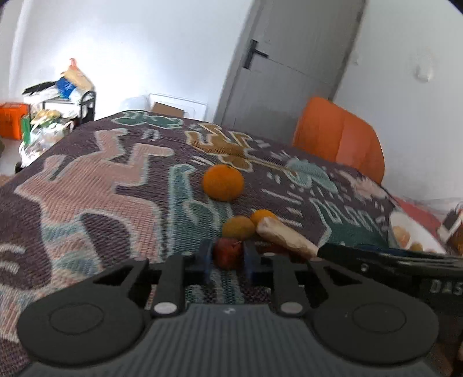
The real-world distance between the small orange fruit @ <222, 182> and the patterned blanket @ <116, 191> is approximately 10.7cm.
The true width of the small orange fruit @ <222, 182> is 4.4cm.
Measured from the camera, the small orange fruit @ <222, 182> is 21.9cm away.
